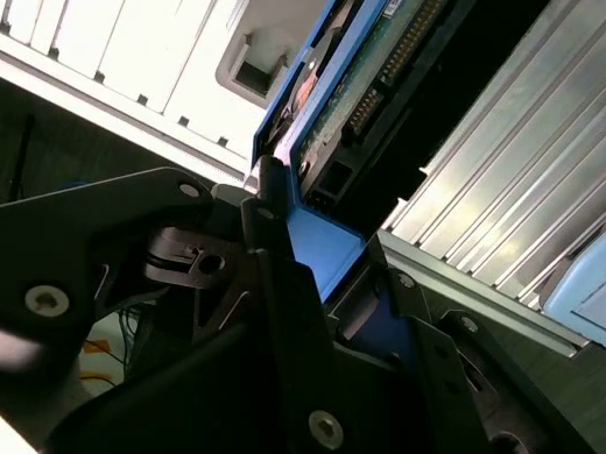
How far away does the disk at (x=371, y=57) sit from the point where this was shot (cm)?
13.6 centimetres
Please report the distance between the lens and point (x=302, y=368). Give it in cm.
7.4 centimetres
what is distance of point (x=368, y=313) to the camera
Give it in cm.
12.4 centimetres
How far is point (x=205, y=51) from me, looking through this camera (cm)?
39.1 centimetres
How far is the disk at (x=371, y=57) away from point (x=302, y=368) (cm)?
9.7 centimetres
Quick one: point (x=47, y=316) nearer the lens than point (x=96, y=257)?
Yep
